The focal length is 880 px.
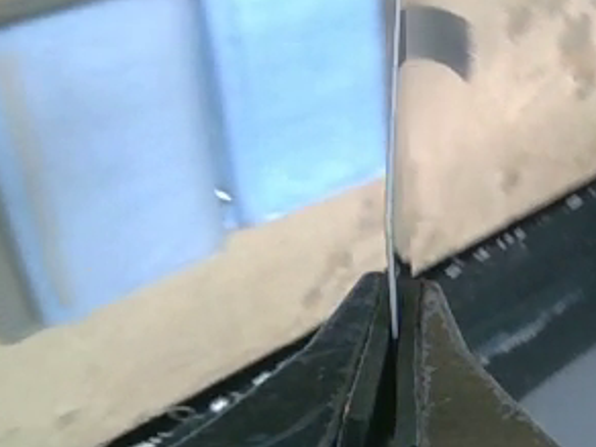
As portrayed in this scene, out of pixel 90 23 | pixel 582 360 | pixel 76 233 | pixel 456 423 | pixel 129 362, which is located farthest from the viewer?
pixel 582 360

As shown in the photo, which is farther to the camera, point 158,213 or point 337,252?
point 337,252

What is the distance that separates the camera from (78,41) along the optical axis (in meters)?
0.254

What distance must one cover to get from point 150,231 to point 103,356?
5.4 cm

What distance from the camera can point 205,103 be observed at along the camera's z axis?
289 millimetres

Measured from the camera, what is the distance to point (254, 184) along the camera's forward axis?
31.4cm

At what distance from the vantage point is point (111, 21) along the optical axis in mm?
257

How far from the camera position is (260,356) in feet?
1.200

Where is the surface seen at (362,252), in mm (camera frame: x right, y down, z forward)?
(28, 12, 376)

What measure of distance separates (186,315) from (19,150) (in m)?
0.101

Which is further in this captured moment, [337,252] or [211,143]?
[337,252]

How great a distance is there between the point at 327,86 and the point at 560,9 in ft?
0.478

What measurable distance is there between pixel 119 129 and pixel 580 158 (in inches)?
10.61

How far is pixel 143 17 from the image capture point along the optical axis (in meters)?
0.262

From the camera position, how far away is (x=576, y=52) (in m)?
0.409

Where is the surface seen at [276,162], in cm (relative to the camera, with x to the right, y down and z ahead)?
(-0.6, -2.2, 31.4)

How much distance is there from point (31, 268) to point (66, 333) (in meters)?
0.038

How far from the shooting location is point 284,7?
28.7cm

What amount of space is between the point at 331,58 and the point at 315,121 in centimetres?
2.4

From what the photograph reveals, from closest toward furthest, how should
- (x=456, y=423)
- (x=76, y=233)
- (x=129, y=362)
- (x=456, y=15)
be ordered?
(x=456, y=423), (x=76, y=233), (x=129, y=362), (x=456, y=15)

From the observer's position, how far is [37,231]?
0.890 ft

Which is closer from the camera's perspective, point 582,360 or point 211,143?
point 211,143

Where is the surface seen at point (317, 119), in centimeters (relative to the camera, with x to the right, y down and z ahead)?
(0.8, -3.7, 31.4)
